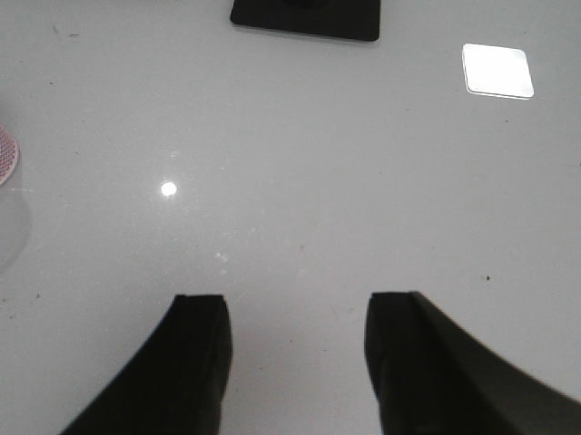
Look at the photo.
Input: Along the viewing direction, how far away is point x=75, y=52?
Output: 45.5 centimeters
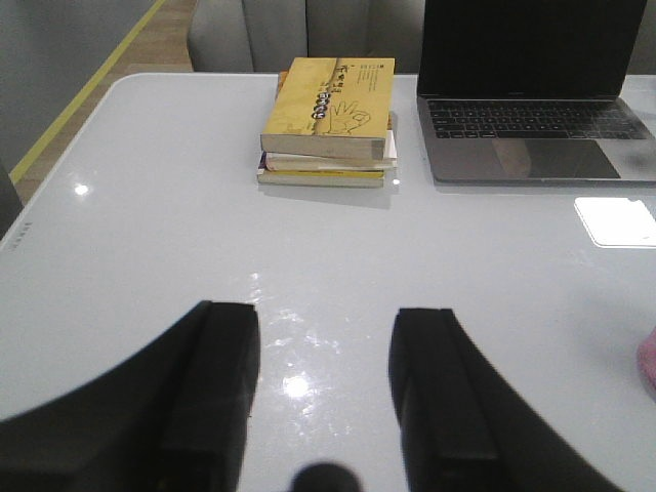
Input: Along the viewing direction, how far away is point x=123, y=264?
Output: 51.2 centimeters
